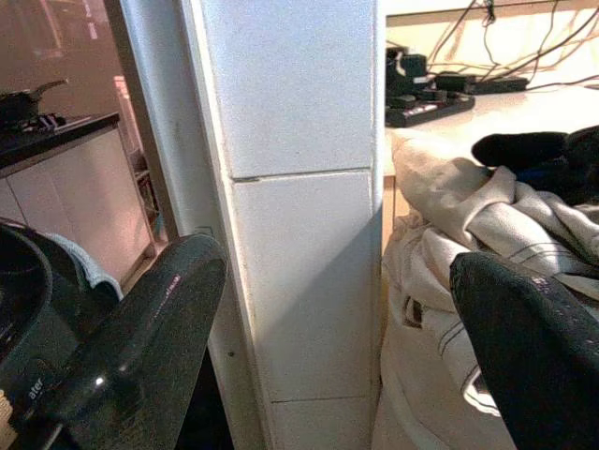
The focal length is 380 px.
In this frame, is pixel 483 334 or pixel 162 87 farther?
pixel 162 87

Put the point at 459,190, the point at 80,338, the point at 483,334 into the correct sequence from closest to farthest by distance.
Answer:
the point at 483,334
the point at 80,338
the point at 459,190

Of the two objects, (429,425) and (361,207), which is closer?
(429,425)

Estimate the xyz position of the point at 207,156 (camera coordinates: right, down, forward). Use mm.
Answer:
(-81, -60, 322)

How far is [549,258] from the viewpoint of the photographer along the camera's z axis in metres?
0.213

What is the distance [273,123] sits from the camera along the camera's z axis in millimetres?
318

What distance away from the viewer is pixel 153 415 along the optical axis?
2.52 inches

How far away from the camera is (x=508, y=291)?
7.7 centimetres

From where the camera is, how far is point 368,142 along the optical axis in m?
0.332

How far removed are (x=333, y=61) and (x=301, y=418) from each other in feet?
1.403

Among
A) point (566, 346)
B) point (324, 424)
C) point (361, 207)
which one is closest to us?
point (566, 346)

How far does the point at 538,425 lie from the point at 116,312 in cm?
7.7

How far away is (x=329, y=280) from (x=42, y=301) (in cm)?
24.8

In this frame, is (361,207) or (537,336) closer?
(537,336)

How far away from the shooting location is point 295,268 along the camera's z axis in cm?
38.6

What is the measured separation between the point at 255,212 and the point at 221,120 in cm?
8.8

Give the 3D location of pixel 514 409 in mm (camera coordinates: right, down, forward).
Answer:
(42, 36, 76)

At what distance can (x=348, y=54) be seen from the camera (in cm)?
29.8

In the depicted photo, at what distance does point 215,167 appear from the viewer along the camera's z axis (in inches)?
12.73

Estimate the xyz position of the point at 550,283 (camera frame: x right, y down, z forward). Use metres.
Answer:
(0.049, 0.011, 0.075)

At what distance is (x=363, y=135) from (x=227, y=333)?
0.250 meters

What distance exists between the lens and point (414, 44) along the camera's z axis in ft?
3.140

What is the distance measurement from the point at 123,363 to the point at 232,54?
28.1cm
